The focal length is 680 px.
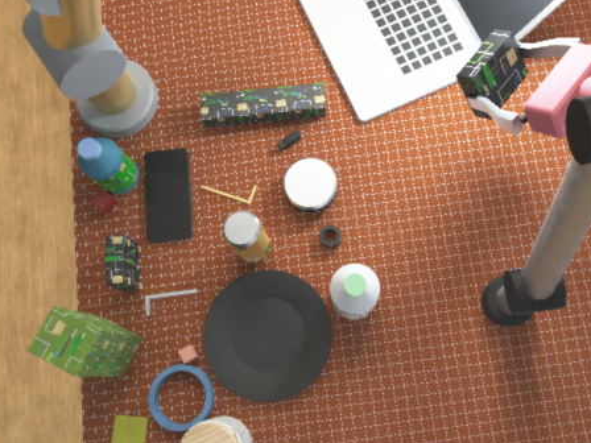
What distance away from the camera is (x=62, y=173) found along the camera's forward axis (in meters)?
1.810

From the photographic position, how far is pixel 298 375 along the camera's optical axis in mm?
1019

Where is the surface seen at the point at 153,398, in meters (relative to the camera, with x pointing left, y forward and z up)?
(0.206, 1.015, -0.258)

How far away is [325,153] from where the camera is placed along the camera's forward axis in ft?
3.617

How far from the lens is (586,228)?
68.8cm

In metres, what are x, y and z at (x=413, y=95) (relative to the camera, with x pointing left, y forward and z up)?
(-0.192, 1.101, 0.205)

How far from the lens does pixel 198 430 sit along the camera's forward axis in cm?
91.0

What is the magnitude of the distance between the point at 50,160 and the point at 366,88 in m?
1.042

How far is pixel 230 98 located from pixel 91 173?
0.246m

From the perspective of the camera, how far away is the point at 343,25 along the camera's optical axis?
1.136 meters

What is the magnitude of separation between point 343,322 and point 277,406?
0.515ft

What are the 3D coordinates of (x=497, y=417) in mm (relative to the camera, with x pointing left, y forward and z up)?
(-295, 997, -285)

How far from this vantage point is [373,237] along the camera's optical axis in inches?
42.01

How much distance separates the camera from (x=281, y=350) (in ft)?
3.400

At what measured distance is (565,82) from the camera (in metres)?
0.805
